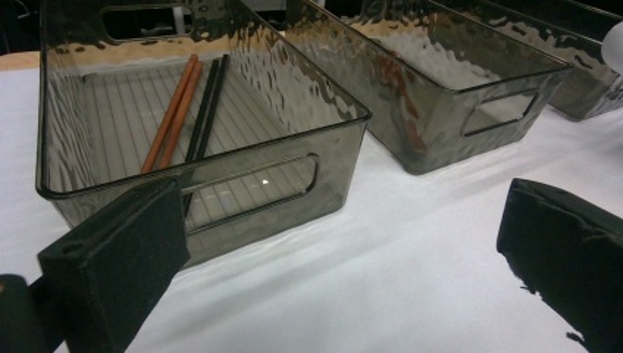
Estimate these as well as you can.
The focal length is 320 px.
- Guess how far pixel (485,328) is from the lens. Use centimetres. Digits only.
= 17
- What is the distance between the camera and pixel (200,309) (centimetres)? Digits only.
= 17
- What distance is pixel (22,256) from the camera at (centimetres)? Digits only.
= 18
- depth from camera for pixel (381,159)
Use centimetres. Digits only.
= 27
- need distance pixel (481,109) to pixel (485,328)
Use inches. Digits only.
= 10
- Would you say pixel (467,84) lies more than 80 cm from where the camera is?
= no
